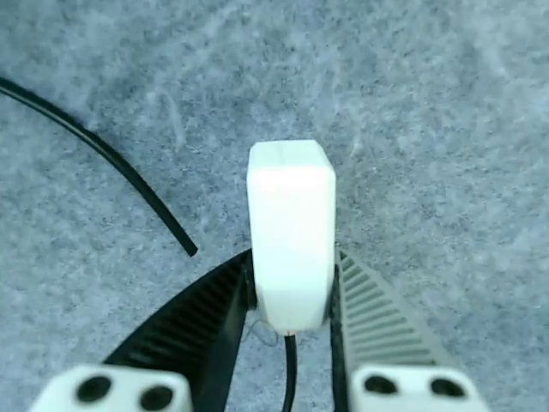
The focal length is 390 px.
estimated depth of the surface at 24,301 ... 175 mm
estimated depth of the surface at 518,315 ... 167 mm
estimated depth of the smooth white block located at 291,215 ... 99 mm
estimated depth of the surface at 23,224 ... 153 mm
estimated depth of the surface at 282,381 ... 197 mm
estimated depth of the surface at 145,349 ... 86 mm
